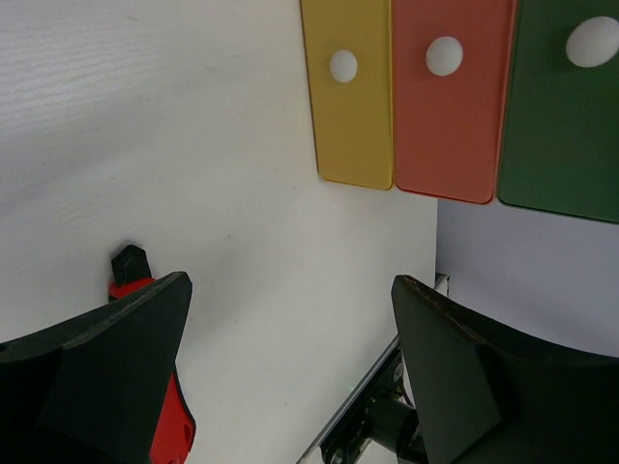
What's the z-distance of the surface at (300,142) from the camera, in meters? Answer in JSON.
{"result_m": 0.303}
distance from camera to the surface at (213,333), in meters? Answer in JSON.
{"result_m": 0.273}
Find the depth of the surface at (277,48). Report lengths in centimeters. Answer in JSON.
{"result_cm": 26.2}
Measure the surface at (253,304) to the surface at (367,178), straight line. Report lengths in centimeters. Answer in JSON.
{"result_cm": 13.4}
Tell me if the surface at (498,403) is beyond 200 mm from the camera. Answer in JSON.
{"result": false}
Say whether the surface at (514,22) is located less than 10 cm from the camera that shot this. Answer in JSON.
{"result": false}
